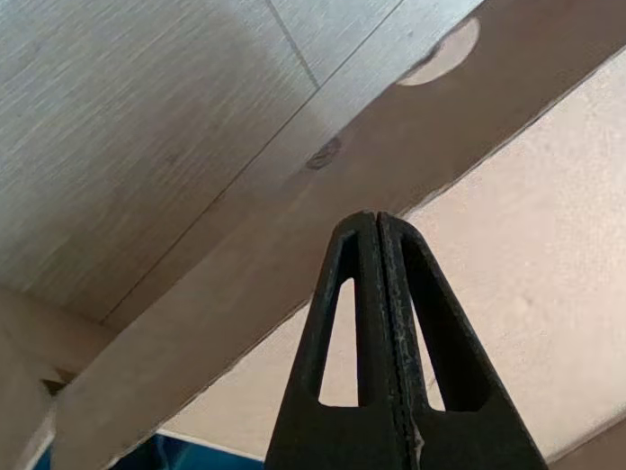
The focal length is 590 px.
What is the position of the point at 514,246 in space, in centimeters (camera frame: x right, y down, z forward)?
(7.9, 0.4, 22.7)

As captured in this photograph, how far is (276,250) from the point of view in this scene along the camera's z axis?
176mm

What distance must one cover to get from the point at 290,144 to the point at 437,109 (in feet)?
0.600

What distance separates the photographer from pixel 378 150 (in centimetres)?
17.1

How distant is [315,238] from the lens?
170 mm

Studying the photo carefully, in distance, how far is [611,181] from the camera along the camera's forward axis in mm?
222

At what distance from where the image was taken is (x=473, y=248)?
21.7 cm

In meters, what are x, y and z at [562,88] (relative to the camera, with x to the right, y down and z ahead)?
(0.064, -0.037, 0.149)

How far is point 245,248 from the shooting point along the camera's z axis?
0.600ft

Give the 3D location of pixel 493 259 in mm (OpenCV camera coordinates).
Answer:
(71, 10, 227)

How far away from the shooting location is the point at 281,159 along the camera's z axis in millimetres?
341

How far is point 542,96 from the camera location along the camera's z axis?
0.493 feet

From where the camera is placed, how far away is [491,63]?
0.164 meters
